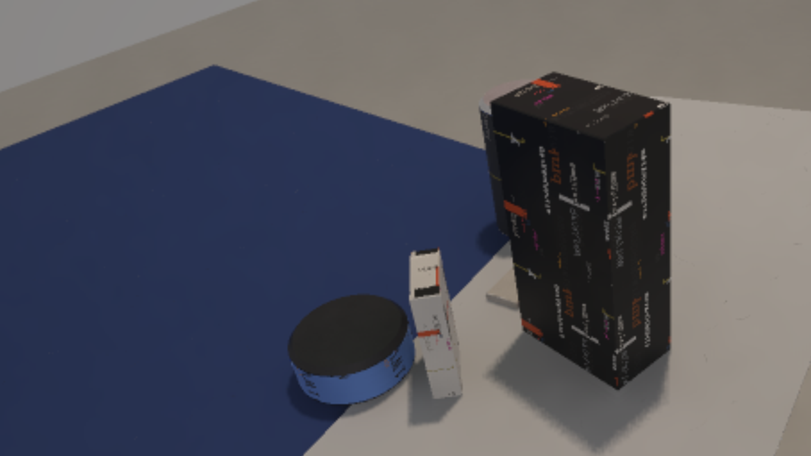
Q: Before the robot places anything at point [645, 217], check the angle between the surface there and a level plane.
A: 90 degrees
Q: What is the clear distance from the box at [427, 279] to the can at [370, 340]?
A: 1.2 cm
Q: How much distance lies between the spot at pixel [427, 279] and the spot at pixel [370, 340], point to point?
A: 7.1 cm
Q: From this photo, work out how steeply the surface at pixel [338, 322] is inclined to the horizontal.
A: 0 degrees
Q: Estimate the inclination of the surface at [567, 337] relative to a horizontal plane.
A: 90 degrees
